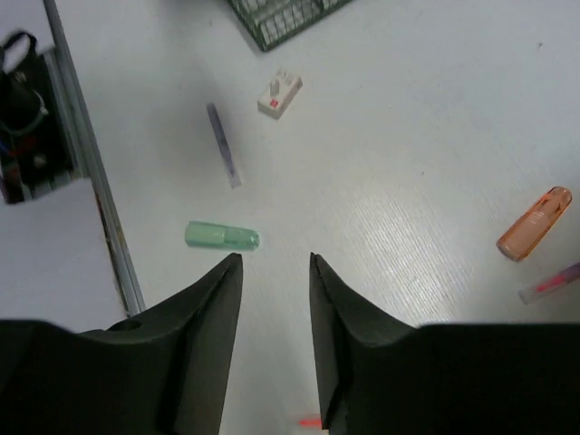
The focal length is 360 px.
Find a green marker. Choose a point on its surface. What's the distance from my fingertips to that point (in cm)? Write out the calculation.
Where the fingertips would meet: at (275, 262), depth ~ 14.9 cm
Green marker: at (202, 235), depth ~ 40.0 cm
Forward = object depth - fingertip depth = 40.0 - 14.9 = 25.1 cm
Right of the fingertips ~ -9.3 cm
Down from the fingertips ~ -0.3 cm
Total distance = sqrt(forward**2 + right**2 + down**2) = sqrt(25.1**2 + (-9.3)**2 + (-0.3)**2) = 26.8 cm
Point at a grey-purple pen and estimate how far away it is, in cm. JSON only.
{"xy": [214, 118], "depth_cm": 44.8}
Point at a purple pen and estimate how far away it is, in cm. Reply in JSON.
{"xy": [528, 294], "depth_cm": 33.3}
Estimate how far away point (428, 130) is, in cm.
39.3
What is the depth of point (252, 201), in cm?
41.0
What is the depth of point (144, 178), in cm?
44.5
